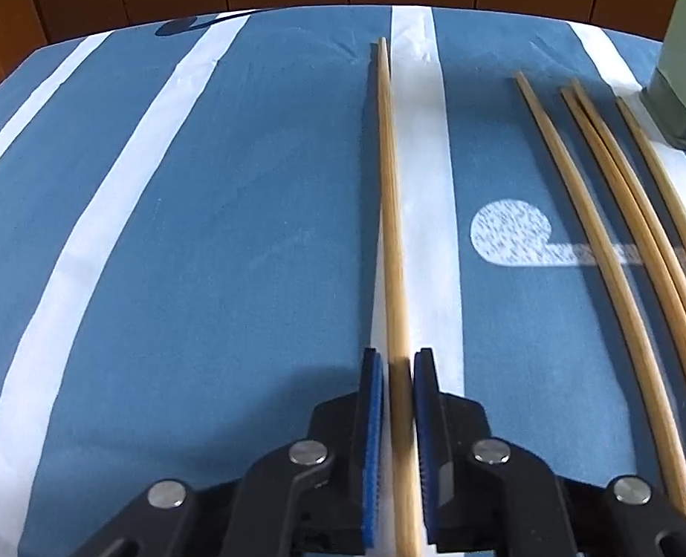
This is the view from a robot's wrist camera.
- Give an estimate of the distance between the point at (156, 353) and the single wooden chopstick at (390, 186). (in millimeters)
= 105
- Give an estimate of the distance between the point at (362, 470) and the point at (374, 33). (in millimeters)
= 264
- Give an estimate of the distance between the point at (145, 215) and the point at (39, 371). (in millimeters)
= 77
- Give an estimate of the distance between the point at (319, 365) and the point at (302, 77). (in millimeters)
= 166
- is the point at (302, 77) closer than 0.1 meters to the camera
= No.
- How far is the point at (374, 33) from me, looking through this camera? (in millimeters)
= 259
